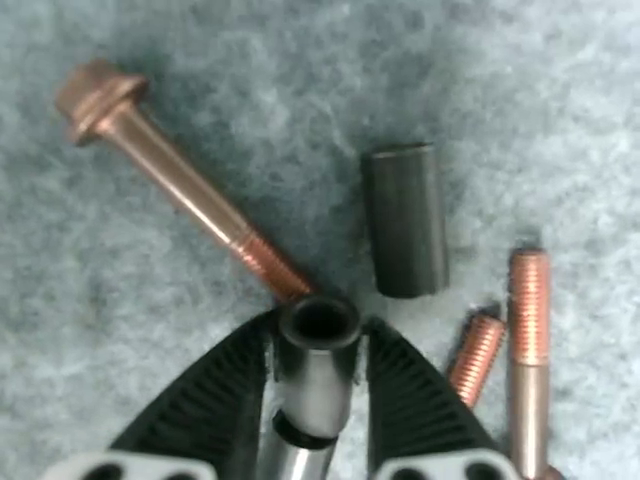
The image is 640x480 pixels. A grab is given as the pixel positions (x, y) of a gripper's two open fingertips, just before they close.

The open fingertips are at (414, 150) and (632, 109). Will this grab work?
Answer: No

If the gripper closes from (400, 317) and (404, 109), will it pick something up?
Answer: Yes

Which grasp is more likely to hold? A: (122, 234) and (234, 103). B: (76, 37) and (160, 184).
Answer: A

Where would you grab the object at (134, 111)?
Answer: [[131, 263], [229, 70]]

